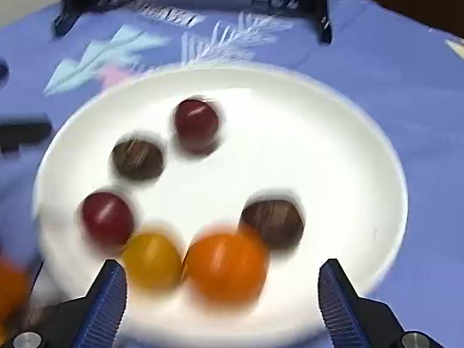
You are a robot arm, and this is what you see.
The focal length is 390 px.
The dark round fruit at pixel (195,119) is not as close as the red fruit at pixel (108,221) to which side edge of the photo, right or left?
left
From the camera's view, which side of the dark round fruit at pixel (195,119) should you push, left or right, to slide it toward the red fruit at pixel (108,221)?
right
